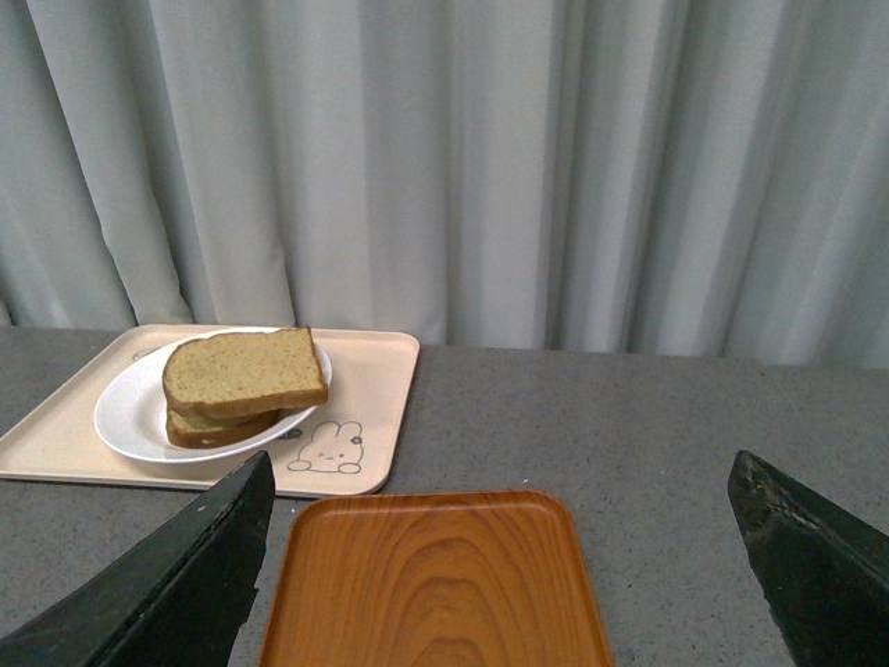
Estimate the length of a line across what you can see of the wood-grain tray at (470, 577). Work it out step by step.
Physical span ≈ 21.9 cm
Edges: (279, 578), (586, 578)
Span in the image = 586 − 279 = 307 px
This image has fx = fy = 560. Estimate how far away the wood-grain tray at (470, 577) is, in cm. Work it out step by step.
Distance = focal length × physical span ÷ span in the image = 560 × 21.9 ÷ 307 = 39.9 cm
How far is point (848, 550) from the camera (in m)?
0.074
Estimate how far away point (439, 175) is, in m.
0.587
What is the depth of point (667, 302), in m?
0.656
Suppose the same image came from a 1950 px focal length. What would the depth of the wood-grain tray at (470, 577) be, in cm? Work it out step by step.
Distance = focal length × physical span ÷ span in the image = 1950 × 21.9 ÷ 307 = 139.1 cm
